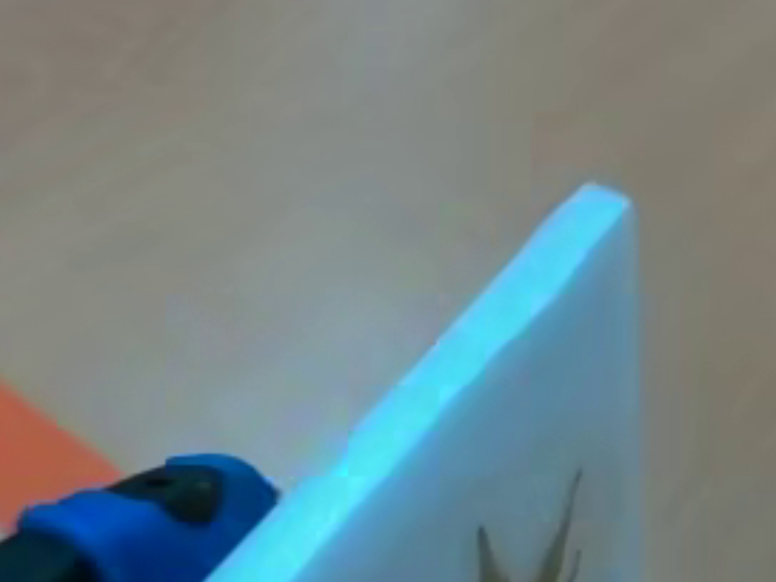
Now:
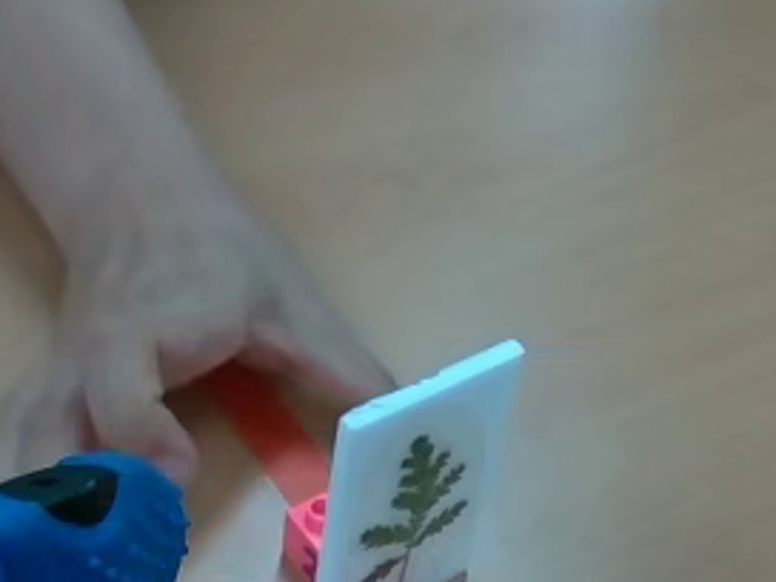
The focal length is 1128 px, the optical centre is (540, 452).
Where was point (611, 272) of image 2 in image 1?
[583, 26]
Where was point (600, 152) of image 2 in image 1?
out of view
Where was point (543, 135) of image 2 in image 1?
out of view
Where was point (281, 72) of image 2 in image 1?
out of view
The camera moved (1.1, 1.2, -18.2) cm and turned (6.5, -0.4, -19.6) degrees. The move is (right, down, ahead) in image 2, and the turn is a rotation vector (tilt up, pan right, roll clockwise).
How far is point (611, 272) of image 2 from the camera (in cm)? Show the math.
Same point in image 1: (583, 26)
Lens distortion: small
Without the rotation = (583, 26) rotated by (-6.5, 0.4, 19.6) degrees = (704, 203)
Disparity in x = 704 - 611 = 93 px
Pixels from centre = 704 - 540 = 164 px
Depth = (focal length × move right - pixels from centre × move ahead) / disparity = (1128 × 1.1 - 164 × (-18.2)) / 93 = (1240.8 - (-2984.8)) / 93 = 4225.6 / 93 = 45.4 cm
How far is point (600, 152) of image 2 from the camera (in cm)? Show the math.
Same point in image 1: out of view, so can't triangulate
Estimated depth ≈ 50.6 cm
